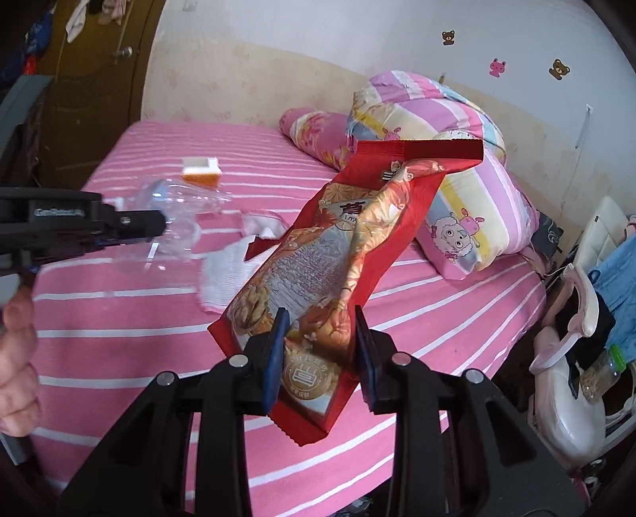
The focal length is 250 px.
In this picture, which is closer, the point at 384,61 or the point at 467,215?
the point at 467,215

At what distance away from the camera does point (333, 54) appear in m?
1.306

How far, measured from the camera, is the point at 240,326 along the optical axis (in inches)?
5.50

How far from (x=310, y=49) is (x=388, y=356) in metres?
1.839

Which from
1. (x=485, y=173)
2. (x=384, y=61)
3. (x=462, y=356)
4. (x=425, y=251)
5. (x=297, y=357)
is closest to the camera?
(x=297, y=357)

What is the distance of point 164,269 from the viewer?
12.00 inches

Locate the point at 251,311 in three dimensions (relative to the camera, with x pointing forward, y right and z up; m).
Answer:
(0.140, -0.040, -0.033)

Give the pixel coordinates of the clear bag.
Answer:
(179, 223)

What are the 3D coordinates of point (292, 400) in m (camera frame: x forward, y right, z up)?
(0.095, -0.012, -0.064)

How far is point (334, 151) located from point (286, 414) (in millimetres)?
834

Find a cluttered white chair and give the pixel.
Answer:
[569, 398]

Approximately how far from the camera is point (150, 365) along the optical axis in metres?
0.197

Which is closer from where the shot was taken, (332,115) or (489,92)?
(332,115)

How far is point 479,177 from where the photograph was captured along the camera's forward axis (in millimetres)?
446

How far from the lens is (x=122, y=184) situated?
425 mm

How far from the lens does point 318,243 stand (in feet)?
0.495

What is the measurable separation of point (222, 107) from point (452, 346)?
5.499ft

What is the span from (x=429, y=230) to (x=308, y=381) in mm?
519

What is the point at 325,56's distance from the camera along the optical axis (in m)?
1.303
